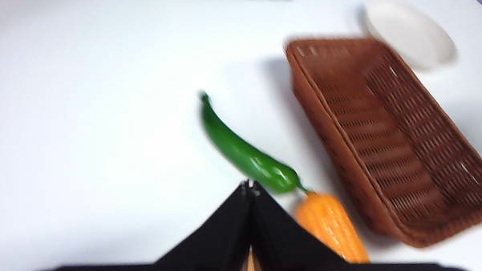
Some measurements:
Answer true or false: the corn is to the right of the cucumber.
Answer: true
Which object has less sideways clearance from the picture's left border, the corn or the cucumber?
Answer: the cucumber
